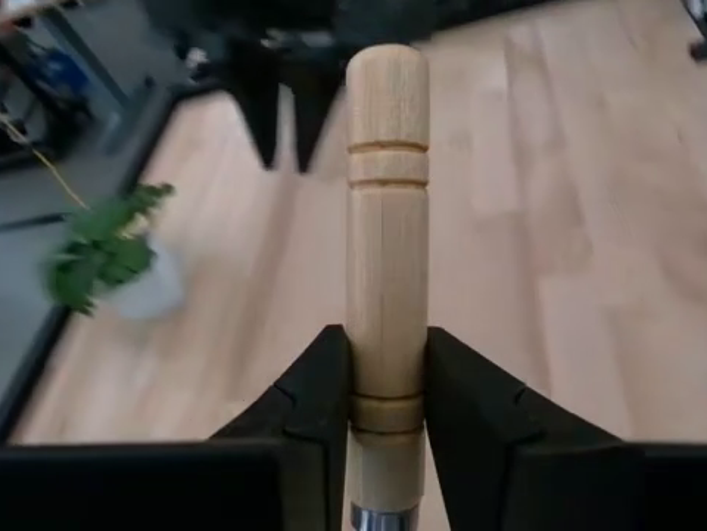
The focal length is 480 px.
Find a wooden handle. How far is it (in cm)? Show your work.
Pixel: (386, 81)
Endpoints: (348, 278), (426, 278)
Size in pixels = 426 - 348 = 78 px
True size ≈ 1.6 cm
Depth = focal length × true size / size in pixels = 480 × 1.6 / 78 = 9.8 cm
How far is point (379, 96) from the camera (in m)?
0.095
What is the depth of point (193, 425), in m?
0.431
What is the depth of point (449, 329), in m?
0.405
